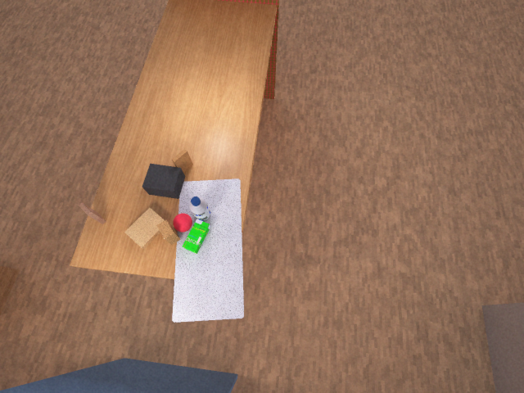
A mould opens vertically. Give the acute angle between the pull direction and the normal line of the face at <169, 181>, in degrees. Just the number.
0

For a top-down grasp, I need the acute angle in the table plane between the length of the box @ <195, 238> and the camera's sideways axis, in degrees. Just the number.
67

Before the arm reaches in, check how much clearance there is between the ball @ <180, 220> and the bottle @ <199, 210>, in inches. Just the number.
0.5

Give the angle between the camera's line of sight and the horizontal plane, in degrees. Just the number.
67

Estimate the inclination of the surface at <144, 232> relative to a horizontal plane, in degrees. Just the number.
0

